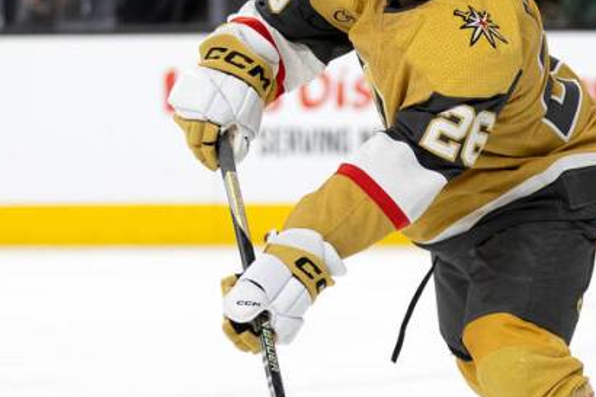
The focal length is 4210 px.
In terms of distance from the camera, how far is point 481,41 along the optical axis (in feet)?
18.8

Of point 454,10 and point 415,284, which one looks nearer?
point 454,10

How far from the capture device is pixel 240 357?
12167mm

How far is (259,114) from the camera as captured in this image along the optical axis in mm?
6498

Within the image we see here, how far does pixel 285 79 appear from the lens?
6779mm

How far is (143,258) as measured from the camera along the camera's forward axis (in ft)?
58.6

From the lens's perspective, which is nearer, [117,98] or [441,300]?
[441,300]

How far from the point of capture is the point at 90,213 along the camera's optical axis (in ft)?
62.1

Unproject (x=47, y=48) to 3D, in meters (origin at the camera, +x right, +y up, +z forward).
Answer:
(-1.12, 0.67, 18.91)

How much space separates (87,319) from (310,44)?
7.31 meters

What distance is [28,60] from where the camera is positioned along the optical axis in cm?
1886

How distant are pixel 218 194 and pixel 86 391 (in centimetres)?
749

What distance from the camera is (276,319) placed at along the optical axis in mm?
5505

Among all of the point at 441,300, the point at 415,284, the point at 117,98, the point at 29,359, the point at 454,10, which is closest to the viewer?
the point at 454,10

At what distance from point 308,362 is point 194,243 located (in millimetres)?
6822

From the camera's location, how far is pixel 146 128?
18774 mm

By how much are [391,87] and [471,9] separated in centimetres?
28

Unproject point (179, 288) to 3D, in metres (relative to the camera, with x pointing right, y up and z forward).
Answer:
(-0.44, -0.33, 15.63)

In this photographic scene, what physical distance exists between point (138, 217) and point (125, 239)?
0.13 meters

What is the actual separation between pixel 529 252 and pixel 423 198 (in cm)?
60

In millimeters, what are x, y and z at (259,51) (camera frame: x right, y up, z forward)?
(-60, 229, 6574)

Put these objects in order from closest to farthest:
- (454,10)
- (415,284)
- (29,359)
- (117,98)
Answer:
(454,10)
(29,359)
(415,284)
(117,98)

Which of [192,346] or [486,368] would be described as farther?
[192,346]
